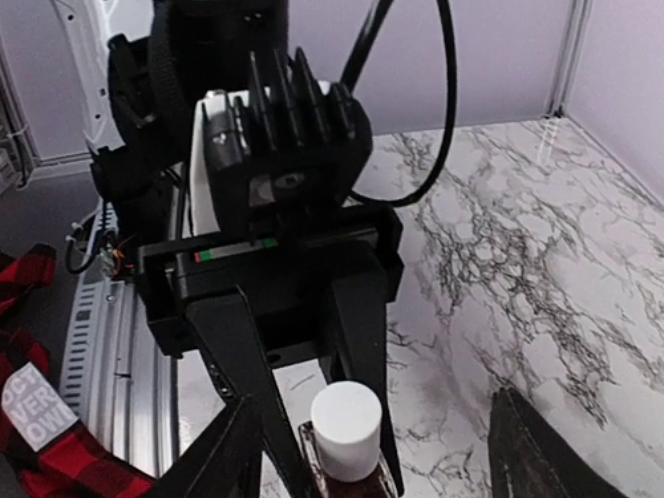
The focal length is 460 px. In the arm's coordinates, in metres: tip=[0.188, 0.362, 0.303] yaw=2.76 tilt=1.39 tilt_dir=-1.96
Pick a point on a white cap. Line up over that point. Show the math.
White cap: pixel (348, 408)
Where the gripper would land: (376, 416)
Gap right in the picture ≈ -0.006 m
Gap up in the picture ≈ -0.001 m
Picture right, in the arm's axes = (cos(yaw), sin(yaw)) = (cos(2.76), sin(2.76)) = (-0.928, 0.372)
Picture up, in the arm's axes = (-sin(yaw), cos(yaw)) = (-0.372, -0.928)
Move = gap right · picture right + gap up · picture up = -0.006 · (-0.928, 0.372) + (-0.001) · (-0.372, -0.928) = (0.006, -0.001) m
New position = tip + move = (0.188, 0.362) + (0.006, -0.001) = (0.194, 0.361) m
Distance to move = √(0.006² + (-0.001)²) = 0.006 m
Lined up before moving (within 0.02 m)? 0.006 < 0.02, so yes
